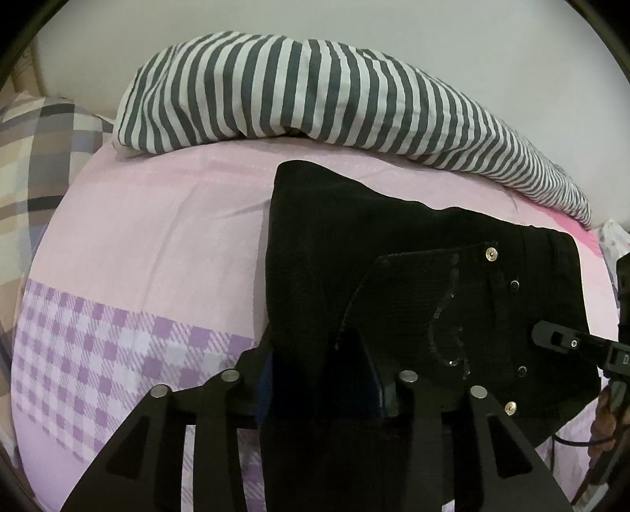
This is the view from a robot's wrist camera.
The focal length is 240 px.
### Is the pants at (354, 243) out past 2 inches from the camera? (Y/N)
Y.

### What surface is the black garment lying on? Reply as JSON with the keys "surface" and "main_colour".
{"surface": "bed", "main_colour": "pink"}

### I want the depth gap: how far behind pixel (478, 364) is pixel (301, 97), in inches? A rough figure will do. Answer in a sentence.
The distance from the camera to pixel (301, 97) exceeds that to pixel (478, 364) by 2 inches.

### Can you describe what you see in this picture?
A black garment with metal buttons lies on a pink and purple bed cover, with a rolled or bunched striped cloth behind it and black gripper parts in the foreground and at the right.

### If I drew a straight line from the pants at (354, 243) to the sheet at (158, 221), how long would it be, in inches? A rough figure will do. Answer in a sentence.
The segment joining the pants at (354, 243) and the sheet at (158, 221) has a length of 6 inches.

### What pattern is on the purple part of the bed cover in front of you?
It has a purple and white checked pattern.

